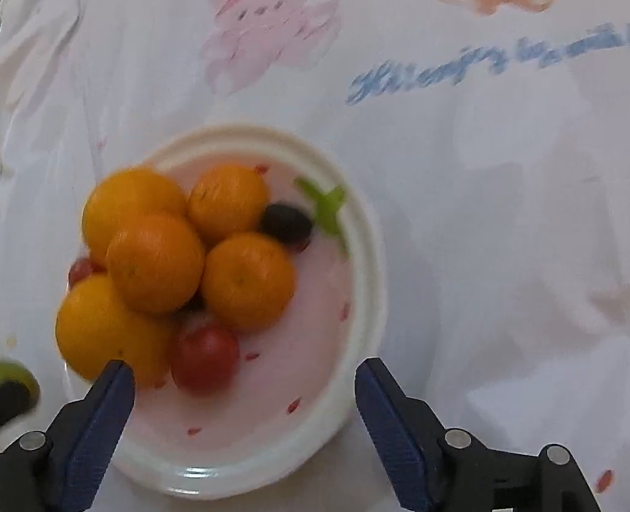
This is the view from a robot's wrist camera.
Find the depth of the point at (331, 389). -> It's 5.6in away.
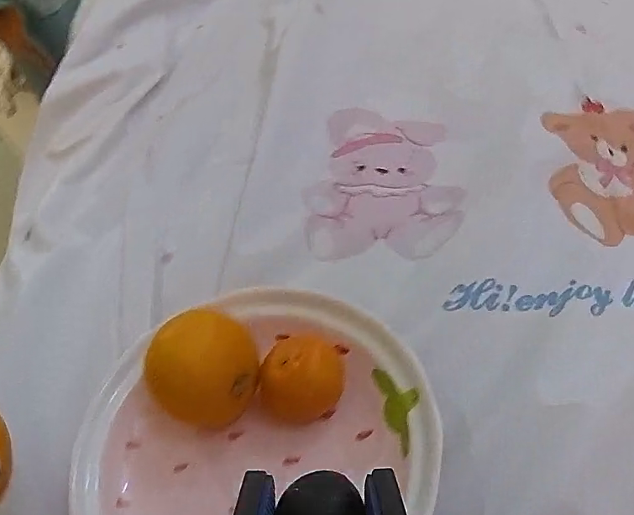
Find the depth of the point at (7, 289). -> It's 14.0in away.
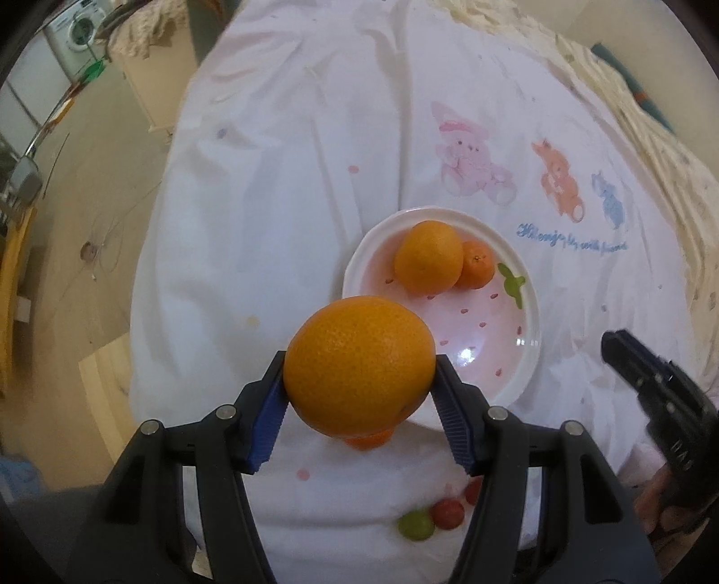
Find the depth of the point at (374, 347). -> It's 3.5in away.
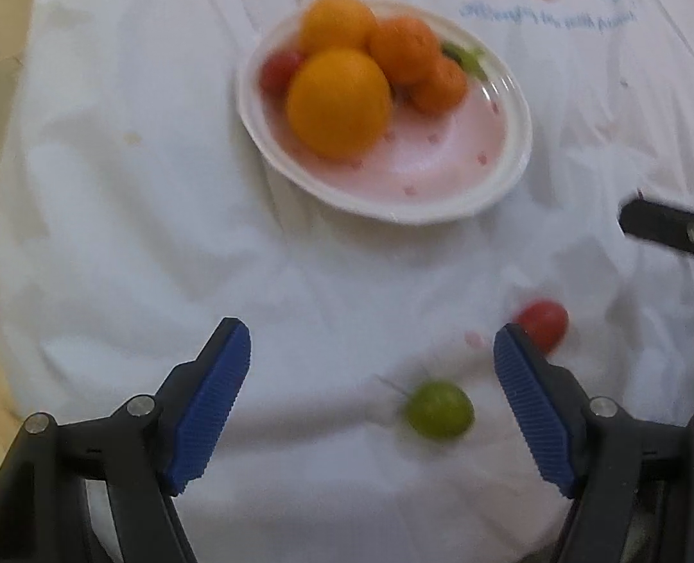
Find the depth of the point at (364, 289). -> It's 8.3in away.
